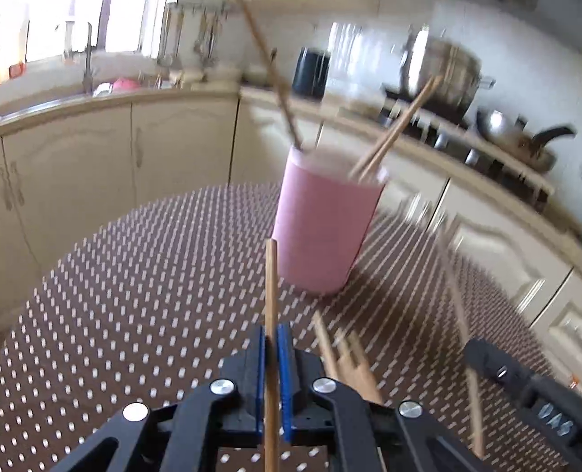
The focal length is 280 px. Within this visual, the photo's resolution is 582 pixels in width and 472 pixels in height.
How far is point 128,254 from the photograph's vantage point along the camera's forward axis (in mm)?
236

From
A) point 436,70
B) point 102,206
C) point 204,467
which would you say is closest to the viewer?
point 204,467

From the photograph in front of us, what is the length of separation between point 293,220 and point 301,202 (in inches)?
0.70

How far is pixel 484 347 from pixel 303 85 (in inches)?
47.61

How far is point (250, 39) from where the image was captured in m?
1.422

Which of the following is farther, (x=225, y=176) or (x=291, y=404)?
(x=225, y=176)

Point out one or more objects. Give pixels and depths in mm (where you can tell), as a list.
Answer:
- single wooden chopstick [272, 302]
- pink cup [324, 222]: 210 mm

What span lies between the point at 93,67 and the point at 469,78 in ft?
5.067

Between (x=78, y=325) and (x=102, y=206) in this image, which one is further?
(x=102, y=206)

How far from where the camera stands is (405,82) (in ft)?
2.591

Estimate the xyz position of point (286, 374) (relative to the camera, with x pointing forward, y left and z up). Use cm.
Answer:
(8.2, 0.1, -4.5)

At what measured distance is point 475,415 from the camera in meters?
0.158

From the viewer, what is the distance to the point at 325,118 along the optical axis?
799 mm

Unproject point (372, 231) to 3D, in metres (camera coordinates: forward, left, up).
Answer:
(0.373, -0.113, 0.007)

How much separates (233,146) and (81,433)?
114.6 centimetres

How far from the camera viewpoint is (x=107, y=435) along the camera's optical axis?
4.4 cm

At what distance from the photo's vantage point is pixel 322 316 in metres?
0.226

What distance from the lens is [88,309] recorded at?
0.567 ft
